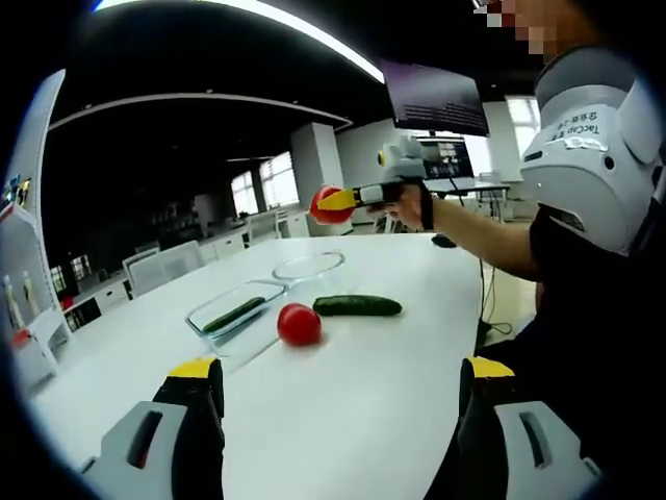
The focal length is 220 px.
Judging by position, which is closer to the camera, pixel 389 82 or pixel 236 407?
pixel 236 407

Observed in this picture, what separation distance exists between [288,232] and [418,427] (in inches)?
123.36

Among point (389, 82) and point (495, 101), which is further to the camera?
point (495, 101)

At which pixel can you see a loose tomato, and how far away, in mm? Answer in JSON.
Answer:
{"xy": [299, 324], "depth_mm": 296}

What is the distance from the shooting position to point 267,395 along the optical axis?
8.54 inches

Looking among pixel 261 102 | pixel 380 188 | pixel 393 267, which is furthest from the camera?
pixel 261 102

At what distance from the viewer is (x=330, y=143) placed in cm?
423.6

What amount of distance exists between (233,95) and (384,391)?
3384 mm

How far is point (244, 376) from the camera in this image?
0.25 meters

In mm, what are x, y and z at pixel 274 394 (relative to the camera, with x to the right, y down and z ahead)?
(-80, 174, 219)

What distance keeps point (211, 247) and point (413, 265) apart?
2.47 m

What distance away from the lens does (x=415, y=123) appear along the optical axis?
2.395 feet

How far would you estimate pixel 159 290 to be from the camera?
0.77 meters

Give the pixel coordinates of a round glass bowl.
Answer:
(308, 267)

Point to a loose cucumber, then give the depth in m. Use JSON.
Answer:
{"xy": [357, 305], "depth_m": 0.358}

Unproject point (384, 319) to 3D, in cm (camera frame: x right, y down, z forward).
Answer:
(7.3, 10.9, 33.8)

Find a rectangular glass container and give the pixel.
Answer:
(231, 313)

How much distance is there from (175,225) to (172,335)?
360.6cm

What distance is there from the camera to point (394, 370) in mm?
229

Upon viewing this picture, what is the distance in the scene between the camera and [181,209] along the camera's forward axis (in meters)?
3.07

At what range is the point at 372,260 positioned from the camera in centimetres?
62.3

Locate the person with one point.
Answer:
(593, 167)

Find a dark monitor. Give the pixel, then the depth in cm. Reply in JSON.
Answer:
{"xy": [435, 99], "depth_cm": 72.2}
